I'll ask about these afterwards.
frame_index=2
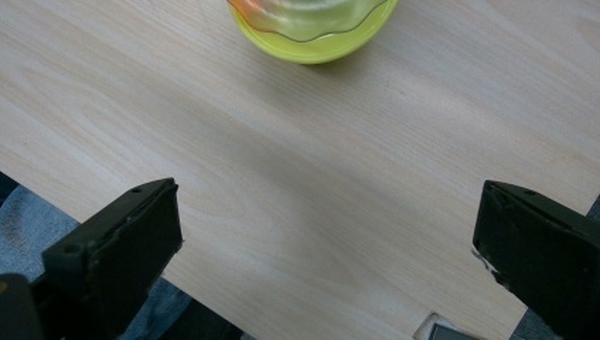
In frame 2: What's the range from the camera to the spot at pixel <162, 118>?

19.2 centimeters

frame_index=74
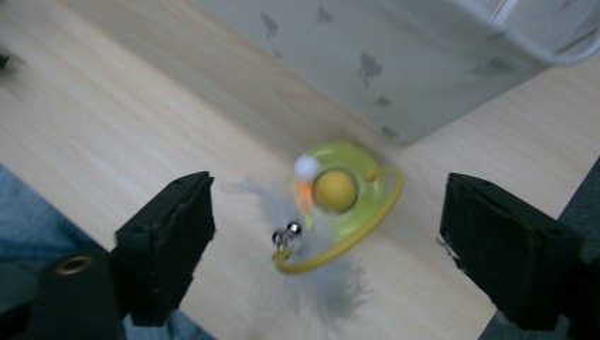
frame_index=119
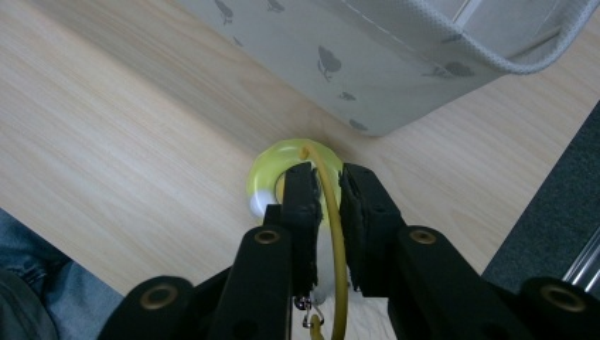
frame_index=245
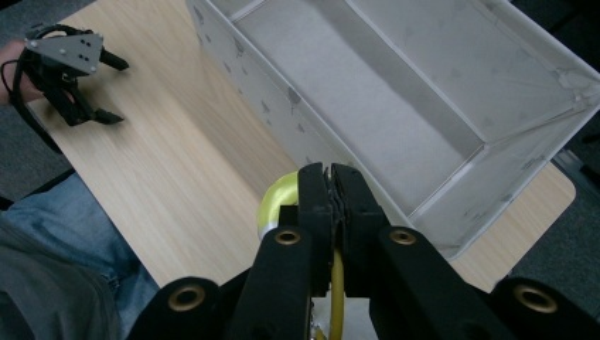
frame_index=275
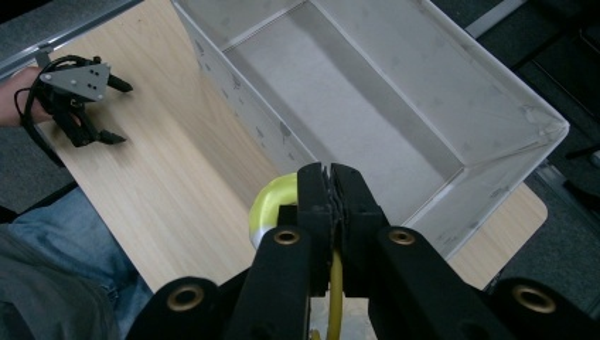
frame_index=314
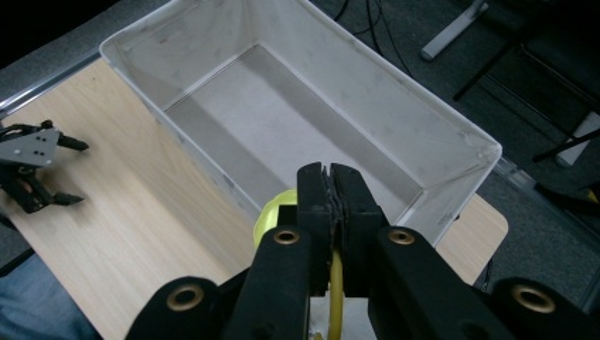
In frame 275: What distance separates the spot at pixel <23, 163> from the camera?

113.6 centimeters

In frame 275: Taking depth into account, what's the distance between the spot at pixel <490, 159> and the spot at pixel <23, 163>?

148.2 centimeters

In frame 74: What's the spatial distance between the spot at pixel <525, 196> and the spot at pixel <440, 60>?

22.5 centimeters

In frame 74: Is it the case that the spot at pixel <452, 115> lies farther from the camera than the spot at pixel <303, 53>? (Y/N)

N

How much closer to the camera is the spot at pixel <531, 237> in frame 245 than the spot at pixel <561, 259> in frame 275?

70.8 centimeters

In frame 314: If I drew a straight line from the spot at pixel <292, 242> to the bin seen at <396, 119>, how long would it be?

47.2 centimeters

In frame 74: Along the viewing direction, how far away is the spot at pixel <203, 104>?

33.1 centimeters

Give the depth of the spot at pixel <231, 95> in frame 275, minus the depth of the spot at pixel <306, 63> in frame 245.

-8.1 centimeters

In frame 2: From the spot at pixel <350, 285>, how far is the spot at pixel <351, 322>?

2.2 centimeters

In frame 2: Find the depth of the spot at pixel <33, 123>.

20.0 centimeters

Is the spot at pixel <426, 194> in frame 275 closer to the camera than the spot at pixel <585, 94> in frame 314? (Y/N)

Y

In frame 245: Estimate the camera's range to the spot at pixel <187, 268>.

44.5 centimeters

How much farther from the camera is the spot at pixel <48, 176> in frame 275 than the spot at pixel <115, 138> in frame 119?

82.6 centimeters

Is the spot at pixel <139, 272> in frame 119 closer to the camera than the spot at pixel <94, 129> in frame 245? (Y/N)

Y

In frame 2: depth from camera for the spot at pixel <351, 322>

18.1 centimeters

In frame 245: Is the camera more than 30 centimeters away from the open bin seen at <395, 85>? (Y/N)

Y

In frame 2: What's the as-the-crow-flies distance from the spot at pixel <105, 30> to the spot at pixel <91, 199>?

10.9 centimeters

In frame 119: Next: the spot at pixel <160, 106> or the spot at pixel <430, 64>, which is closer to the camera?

the spot at pixel <430, 64>

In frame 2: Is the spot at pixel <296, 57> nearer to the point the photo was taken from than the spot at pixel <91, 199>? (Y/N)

Y

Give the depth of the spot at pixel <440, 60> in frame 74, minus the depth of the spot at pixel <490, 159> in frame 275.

-33.2 centimeters

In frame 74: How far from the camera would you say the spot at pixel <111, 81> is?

34.2 centimeters

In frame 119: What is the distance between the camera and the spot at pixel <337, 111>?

27.3 centimeters

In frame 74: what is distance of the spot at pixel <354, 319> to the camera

29.9 centimeters

